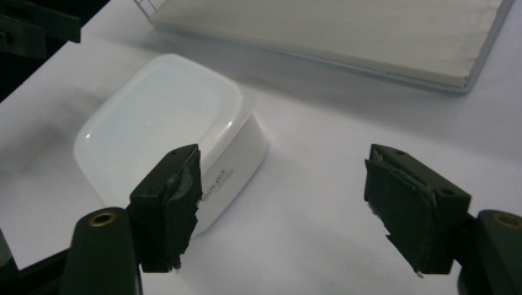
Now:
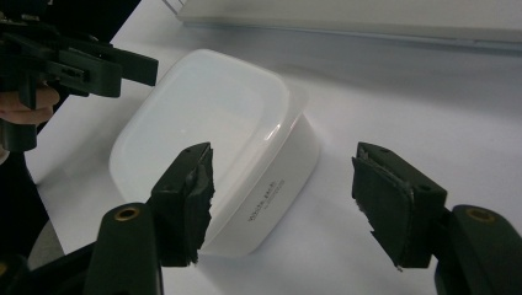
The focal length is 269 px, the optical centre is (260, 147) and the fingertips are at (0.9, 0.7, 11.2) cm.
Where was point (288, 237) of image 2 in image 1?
[238, 221]
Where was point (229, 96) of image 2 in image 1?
[192, 96]
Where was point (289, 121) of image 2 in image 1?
[240, 119]
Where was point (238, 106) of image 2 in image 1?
[198, 105]
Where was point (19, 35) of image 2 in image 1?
out of view
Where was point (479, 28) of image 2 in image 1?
[390, 64]
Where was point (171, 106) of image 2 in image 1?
[139, 101]
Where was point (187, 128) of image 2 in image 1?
[153, 120]
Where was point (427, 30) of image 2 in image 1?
[355, 60]
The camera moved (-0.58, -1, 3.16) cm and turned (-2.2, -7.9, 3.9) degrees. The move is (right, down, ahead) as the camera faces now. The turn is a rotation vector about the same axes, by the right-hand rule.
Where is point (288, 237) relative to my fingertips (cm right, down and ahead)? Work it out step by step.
Same point in image 1: (238, 221)
Lens distortion: small
With the camera's turn undone = (238, 221) rotated by (2.2, 7.9, -3.9) degrees = (280, 210)
Parallax in y = 210 − 237 = -27 px
Pixels from centre = 210 − 147 = 63 px
Depth = (focal length × move down − pixels from centre × move ahead) ÷ parallax = (269 × (-1) − 63 × 3.16) ÷ (-27) = (-269 − 199.08) ÷ (-27) = -468.08 ÷ (-27) = 17.3 cm
Right of the camera = (x − centre x) × depth ÷ focal length = (288 − 260) × 17.3 ÷ 269 = 1.8 cm
Down from the camera = (y − centre y) × depth ÷ focal length = (237 − 147) × 17.3 ÷ 269 = 5.8 cm
From the fingertips = (right, down, depth) − fingertips = (1.8, 5.8, 17.3) − (0.9, 0.7, 11.2) = (0.9, 5.1, 6.1) cm
Between the fingers? no
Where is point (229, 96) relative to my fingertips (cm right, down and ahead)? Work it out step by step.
Same point in image 1: (192, 96)
Lens distortion: small
With the camera's turn undone = (192, 96) rotated by (2.2, 7.9, -3.9) degrees = (226, 90)
Parallax in y = 90 − 96 = -6 px, too small to triangulate
Depth ≈ 16.2 cm
Right of the camera = (x − centre x) × depth ÷ focal length = (229 − 260) × 16.2 ÷ 269 = -1.9 cm
Down from the camera = (y − centre y) × depth ÷ focal length = (96 − 147) × 16.2 ÷ 269 = -3.1 cm
From the fingertips = (right, down, depth) − fingertips = (-1.9, -3.1, 16.2) − (0.9, 0.7, 11.2) = (-2.8, -3.8, 5.0) cm
Between the fingers? no
